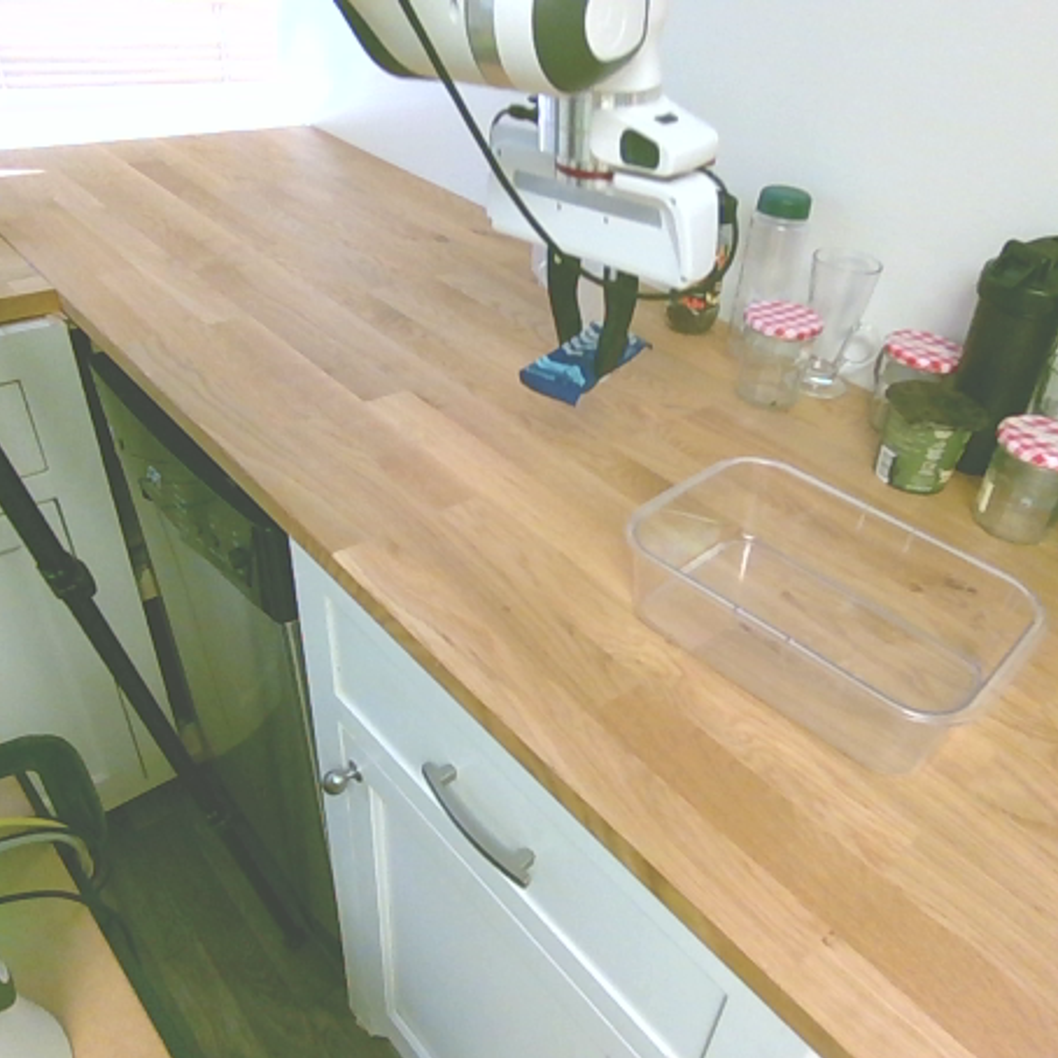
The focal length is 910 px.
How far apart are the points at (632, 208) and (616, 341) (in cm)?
11.1
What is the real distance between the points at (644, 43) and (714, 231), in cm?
13.2
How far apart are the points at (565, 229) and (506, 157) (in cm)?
7.1
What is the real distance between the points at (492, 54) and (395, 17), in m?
0.067
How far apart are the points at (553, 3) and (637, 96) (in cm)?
12.3
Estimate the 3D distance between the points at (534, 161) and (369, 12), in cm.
16.7
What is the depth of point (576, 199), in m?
0.671
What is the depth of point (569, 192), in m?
0.672
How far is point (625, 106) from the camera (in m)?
0.599
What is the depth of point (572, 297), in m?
0.728
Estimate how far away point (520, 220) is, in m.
0.710
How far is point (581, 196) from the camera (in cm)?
66.7
